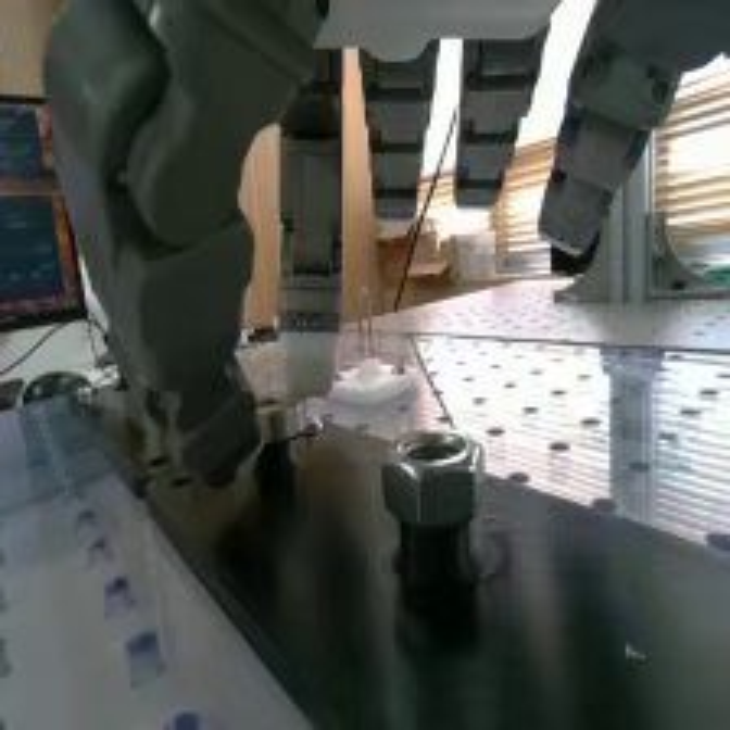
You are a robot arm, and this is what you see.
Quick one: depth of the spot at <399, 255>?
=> It's roughly 348.7 centimeters from the lens.
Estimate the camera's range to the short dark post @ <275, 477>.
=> Roughly 13.8 centimeters.
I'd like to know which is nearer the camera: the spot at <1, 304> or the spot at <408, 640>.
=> The spot at <408, 640>, by the look of it.
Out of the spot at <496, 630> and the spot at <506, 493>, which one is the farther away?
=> The spot at <506, 493> sits farther back.
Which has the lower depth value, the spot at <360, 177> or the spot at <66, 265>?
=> The spot at <66, 265> is the nearer one.
